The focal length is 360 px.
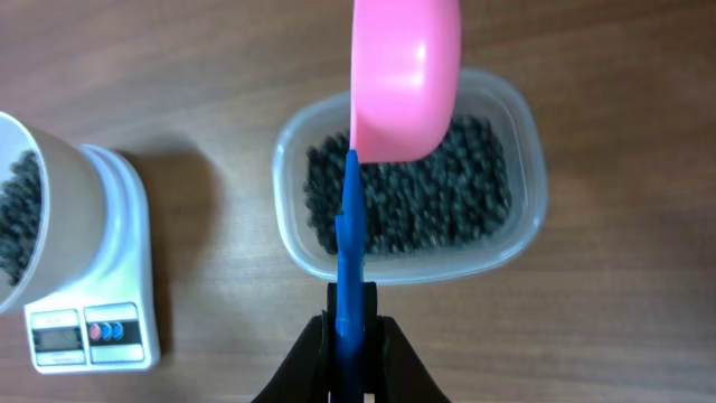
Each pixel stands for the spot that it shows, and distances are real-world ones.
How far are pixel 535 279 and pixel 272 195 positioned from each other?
0.720 ft

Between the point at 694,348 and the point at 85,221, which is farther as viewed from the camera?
the point at 85,221

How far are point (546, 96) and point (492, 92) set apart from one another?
8.4cm

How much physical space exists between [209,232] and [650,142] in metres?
0.35

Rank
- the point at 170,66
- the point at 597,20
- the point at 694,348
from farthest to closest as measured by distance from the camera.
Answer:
the point at 170,66
the point at 597,20
the point at 694,348

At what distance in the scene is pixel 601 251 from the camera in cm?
24.5

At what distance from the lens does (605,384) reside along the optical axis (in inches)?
9.36

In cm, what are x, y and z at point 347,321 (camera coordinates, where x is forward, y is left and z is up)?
(8.2, 0.2, -2.7)

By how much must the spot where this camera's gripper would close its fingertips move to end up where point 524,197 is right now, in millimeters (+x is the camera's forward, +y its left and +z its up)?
(109, -96, 37)

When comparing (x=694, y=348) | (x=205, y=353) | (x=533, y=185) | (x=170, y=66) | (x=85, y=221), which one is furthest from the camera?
(x=170, y=66)

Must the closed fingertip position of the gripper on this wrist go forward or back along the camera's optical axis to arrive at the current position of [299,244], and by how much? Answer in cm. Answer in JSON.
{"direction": "forward", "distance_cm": 13.8}

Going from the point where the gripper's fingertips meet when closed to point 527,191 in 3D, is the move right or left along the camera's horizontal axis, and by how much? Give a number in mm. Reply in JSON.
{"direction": "right", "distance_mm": 96}

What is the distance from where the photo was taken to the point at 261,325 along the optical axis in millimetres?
314

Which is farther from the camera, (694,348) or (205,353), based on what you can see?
(205,353)

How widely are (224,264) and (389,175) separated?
0.18m

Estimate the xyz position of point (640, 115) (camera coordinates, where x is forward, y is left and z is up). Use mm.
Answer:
(246, -196, 58)

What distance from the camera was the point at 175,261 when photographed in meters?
0.35

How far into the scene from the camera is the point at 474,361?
0.26m

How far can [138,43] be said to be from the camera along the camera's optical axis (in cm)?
38.5

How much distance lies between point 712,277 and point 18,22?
0.73 m

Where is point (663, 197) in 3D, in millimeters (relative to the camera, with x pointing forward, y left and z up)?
(238, -205, 2)

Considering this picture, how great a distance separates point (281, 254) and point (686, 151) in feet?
0.99

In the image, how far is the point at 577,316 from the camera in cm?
24.6

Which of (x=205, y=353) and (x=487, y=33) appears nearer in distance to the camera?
(x=487, y=33)

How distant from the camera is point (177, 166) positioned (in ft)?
1.16

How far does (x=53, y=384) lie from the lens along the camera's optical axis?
0.38 meters

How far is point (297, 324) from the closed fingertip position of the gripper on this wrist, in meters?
0.23
